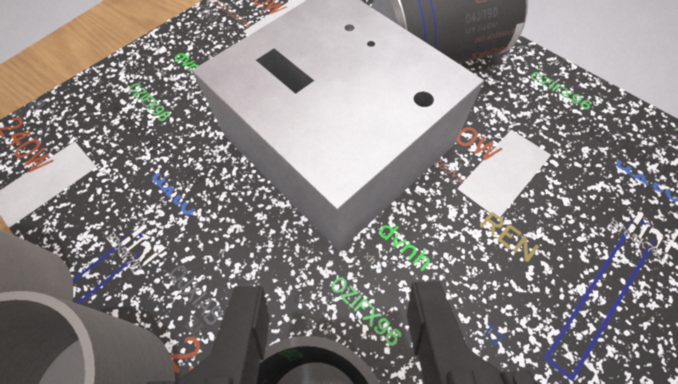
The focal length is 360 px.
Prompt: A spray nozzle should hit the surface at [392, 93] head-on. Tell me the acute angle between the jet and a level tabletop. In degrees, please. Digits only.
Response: 90

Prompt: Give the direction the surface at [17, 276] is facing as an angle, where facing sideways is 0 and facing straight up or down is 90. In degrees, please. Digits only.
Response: 1

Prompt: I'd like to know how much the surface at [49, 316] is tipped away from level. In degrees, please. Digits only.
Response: 88

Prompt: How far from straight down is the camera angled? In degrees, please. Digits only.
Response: 27

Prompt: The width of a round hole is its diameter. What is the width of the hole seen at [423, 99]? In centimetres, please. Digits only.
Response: 1.3

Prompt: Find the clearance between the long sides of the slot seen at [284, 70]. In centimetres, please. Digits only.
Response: 1.6

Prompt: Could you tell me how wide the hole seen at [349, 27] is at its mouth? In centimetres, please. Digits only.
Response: 0.7

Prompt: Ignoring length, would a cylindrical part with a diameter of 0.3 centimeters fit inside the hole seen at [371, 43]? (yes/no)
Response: Yes

